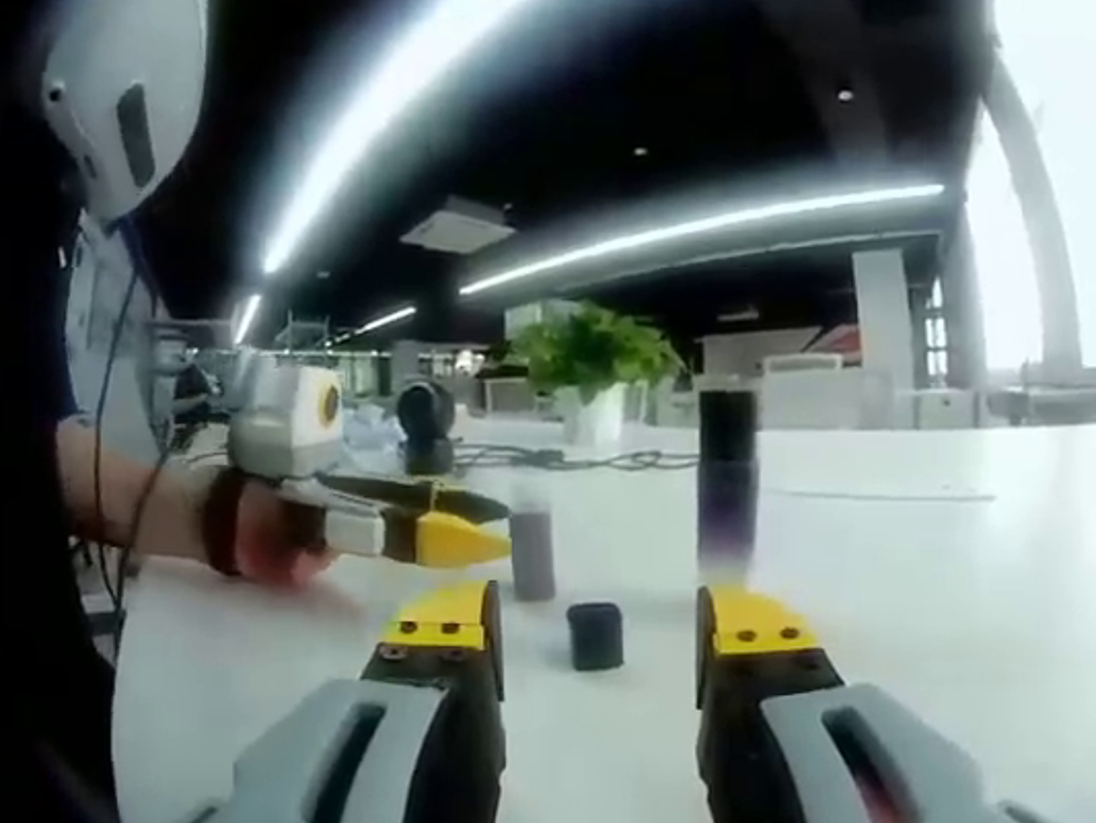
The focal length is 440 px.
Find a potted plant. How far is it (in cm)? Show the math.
Position in the image: (582, 356)
Edge pixels: (554, 395), (657, 330)
Size in the image = sqrt((657 - 554)**2 + (395 - 330)**2) = 122 px
Real size ~ 26.9 cm
Distance from the camera = focal length * real size / size in the image = 440 * 26.9 / 122 = 97.0 cm
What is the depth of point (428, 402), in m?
0.596
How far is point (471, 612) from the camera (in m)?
0.085
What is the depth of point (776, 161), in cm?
288.4
